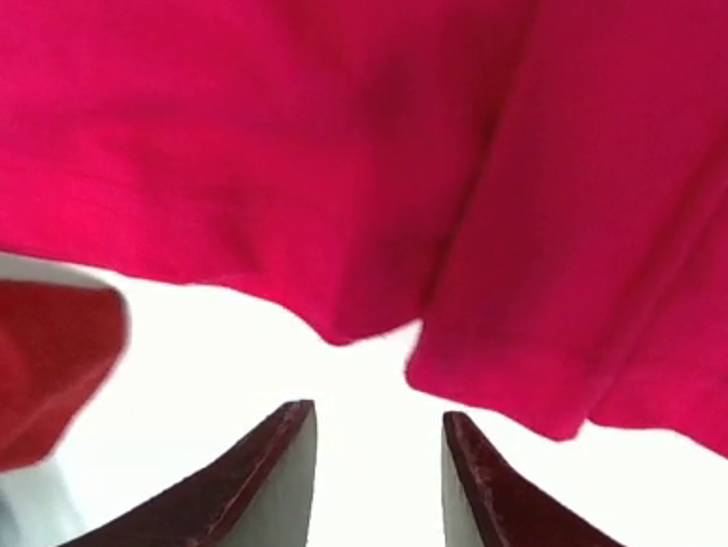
From the camera, how far is the spot at (x=108, y=97)?
1) 158 mm 2) 82 mm
1) 158 mm
From the camera, how far is the spot at (x=68, y=242)?
1) 187 mm 2) 385 mm
1) 187 mm
From the camera, how far is the spot at (x=76, y=155)?
1) 58 mm 2) 170 mm 3) 291 mm 4) 99 mm
2) 170 mm
From the camera, how far is the spot at (x=215, y=532)?
1) 318 mm 2) 624 mm 3) 83 mm 4) 162 mm
3) 83 mm
From the camera, how far is the spot at (x=485, y=214)?
1) 77 mm 2) 39 mm 3) 151 mm
3) 151 mm
From the camera, how far is the spot at (x=31, y=451)?
1) 234 mm 2) 432 mm 3) 127 mm
1) 234 mm
Say the depth of the spot at (x=197, y=187).
1) 167 mm 2) 86 mm 3) 324 mm 4) 45 mm
1) 167 mm
In three-dimensional space, how far apart are the spot at (x=76, y=155) and the spot at (x=485, y=214)?
1) 378 mm 2) 186 mm 3) 45 mm 4) 91 mm
4) 91 mm
